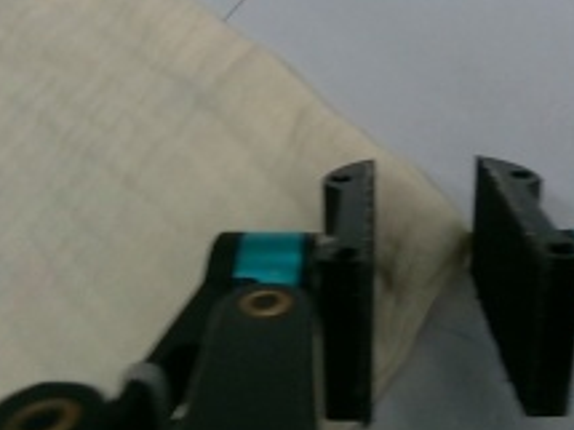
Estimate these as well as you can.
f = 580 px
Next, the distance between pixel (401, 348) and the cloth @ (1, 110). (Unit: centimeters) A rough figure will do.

~11 centimeters

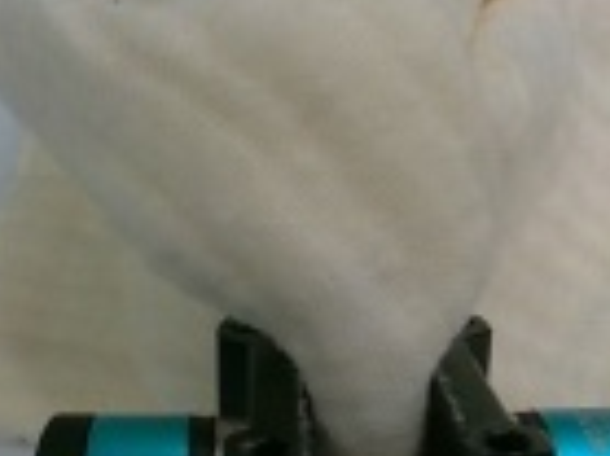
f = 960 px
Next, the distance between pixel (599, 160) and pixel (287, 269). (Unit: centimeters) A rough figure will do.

~7 centimeters

